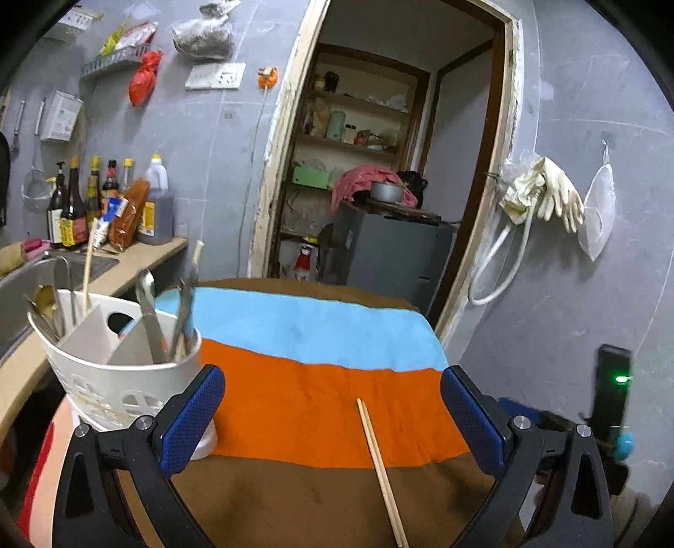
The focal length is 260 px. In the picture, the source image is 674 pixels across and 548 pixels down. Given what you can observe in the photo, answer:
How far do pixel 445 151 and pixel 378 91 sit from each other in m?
0.852

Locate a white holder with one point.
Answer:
(114, 388)

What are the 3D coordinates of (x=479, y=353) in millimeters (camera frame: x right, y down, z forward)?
(560, 230, 864)

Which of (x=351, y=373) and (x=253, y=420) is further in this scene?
(x=351, y=373)

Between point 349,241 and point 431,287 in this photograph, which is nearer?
point 349,241

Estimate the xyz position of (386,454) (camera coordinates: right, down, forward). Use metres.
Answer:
(0.057, 0.171, 0.235)

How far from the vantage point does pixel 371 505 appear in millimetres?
175

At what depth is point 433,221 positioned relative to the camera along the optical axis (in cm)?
117.6

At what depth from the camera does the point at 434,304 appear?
101.6 centimetres

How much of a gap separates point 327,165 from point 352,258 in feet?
3.604

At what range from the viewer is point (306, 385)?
12.03 inches

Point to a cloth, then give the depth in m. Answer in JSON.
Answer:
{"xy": [320, 380], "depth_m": 0.320}

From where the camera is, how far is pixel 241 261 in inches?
29.35

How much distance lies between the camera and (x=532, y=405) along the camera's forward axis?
1.801ft

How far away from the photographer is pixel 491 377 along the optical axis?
0.767m

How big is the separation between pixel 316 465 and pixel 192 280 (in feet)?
0.651

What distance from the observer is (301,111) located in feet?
5.076

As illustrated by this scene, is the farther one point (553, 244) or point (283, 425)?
point (553, 244)

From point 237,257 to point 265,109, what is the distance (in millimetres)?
443
